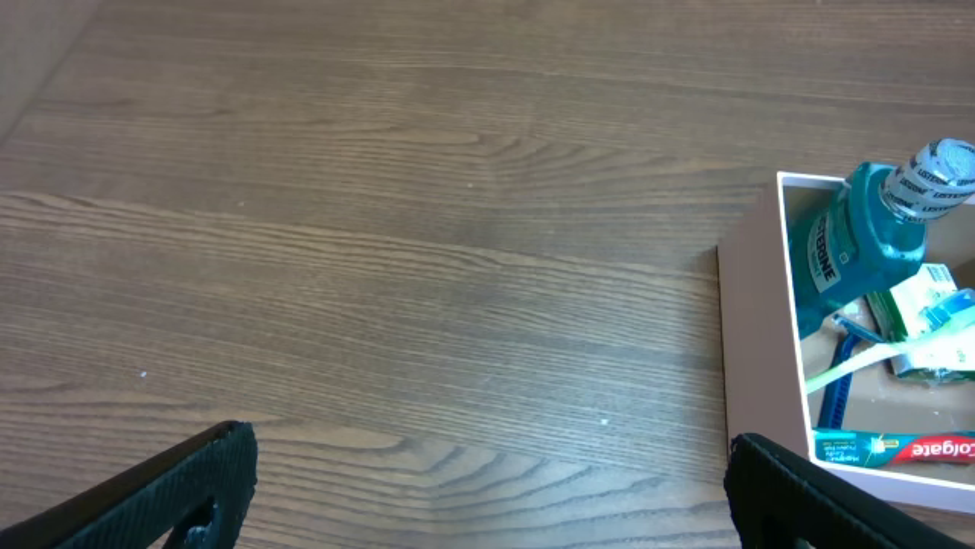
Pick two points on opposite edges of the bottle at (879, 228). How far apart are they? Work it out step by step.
Physical span ~ 6.7 cm
Opposite edges: (850, 176), (907, 277)
Span in pixels = sqrt((907 - 850)**2 + (277 - 176)**2) = 116 px
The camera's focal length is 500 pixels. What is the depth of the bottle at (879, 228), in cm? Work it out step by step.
Distance from the camera = focal length * physical span / span in pixels = 500 * 6.7 / 116 = 28.9 cm
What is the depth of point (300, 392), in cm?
37.3
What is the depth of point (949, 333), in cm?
34.4
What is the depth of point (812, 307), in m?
0.328
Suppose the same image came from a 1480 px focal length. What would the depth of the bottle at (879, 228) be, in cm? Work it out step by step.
Distance from the camera = focal length * physical span / span in pixels = 1480 * 6.7 / 116 = 85.5 cm
